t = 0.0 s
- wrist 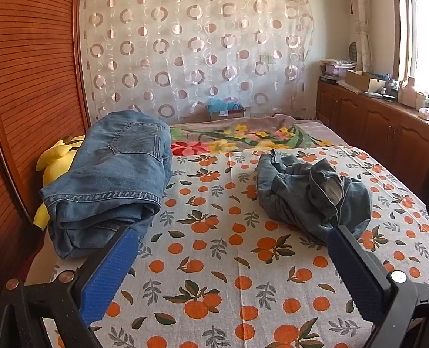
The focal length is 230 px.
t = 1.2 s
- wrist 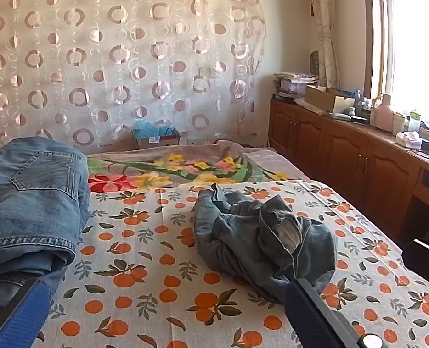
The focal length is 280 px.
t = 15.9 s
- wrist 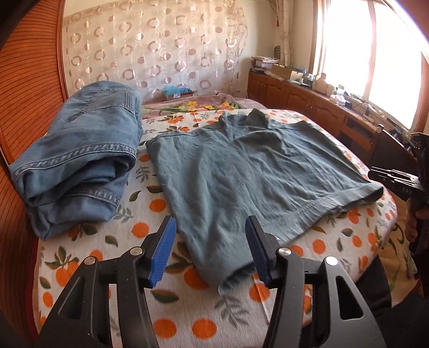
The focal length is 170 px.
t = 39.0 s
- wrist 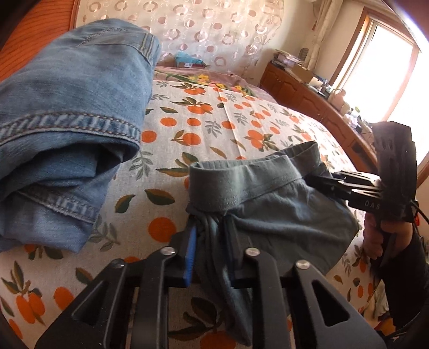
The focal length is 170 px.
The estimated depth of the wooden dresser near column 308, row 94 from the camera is 128.4 centimetres.
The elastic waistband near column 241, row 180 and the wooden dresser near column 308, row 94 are 173.3 centimetres apart.
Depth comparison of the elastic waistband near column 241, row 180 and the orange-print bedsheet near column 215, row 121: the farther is the orange-print bedsheet.
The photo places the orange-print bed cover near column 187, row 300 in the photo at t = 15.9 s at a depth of 12.1 centimetres.
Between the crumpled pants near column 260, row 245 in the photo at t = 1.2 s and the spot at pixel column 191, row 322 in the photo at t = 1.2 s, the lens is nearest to the spot at pixel column 191, row 322 in the photo at t = 1.2 s.
